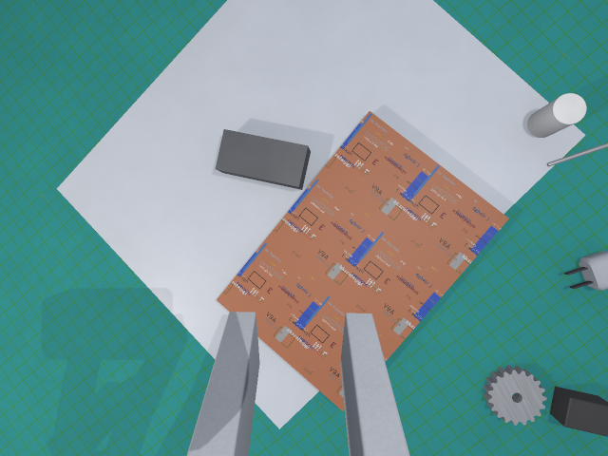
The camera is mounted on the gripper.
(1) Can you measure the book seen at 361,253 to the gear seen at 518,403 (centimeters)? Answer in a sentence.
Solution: The gear seen at 518,403 lies at a distance from the book seen at 361,253 of about 18.8 centimetres.
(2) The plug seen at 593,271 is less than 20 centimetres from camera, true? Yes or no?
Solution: no
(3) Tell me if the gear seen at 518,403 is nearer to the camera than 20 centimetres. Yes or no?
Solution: no
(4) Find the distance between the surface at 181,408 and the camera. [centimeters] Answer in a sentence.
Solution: The distance from the camera to the surface at 181,408 is 37.8 centimetres.
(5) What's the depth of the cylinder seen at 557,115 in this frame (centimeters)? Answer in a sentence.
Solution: In this image, the depth of the cylinder seen at 557,115 is roughly 29.7 centimetres.
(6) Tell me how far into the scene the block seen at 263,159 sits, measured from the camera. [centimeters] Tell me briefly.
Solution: The block seen at 263,159 sits 34.4 centimetres from the camera.
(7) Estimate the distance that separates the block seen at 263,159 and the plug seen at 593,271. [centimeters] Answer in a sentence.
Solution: The distance of the block seen at 263,159 from the plug seen at 593,271 is about 29.9 centimetres.
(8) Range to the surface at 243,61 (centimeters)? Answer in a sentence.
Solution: In camera coordinates, the surface at 243,61 has a depth of 37.3 centimetres.
